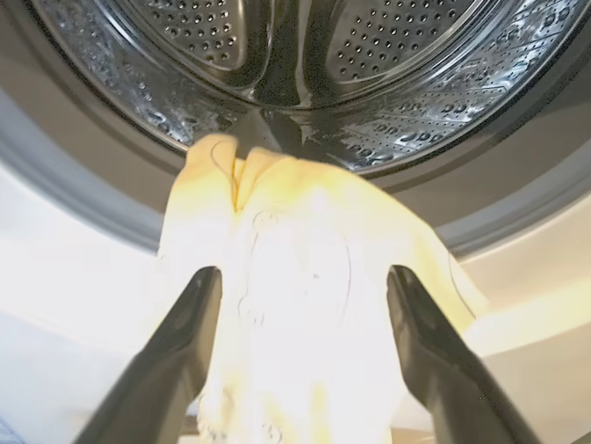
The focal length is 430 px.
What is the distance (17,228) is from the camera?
228mm

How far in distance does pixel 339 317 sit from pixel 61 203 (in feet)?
0.493

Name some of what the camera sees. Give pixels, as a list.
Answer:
- steel drum (360,12)

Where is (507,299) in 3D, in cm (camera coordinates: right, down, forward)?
(12.8, 4.7, 25.7)

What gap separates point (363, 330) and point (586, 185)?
0.421 ft

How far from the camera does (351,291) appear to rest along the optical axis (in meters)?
0.218

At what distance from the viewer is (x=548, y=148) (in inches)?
7.89

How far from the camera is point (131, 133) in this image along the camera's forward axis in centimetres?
25.4

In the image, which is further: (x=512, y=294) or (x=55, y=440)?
(x=55, y=440)

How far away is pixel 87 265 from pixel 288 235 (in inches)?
4.69

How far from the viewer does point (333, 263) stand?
21.8 cm

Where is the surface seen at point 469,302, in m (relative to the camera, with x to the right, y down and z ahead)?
(0.086, 0.040, 0.210)

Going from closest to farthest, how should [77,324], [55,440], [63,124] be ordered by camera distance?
[63,124]
[77,324]
[55,440]

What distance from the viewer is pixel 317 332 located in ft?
0.722

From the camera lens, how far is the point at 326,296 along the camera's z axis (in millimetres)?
219

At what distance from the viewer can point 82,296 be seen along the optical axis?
263 mm

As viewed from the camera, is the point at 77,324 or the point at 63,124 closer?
the point at 63,124

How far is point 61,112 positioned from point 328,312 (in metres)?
0.164
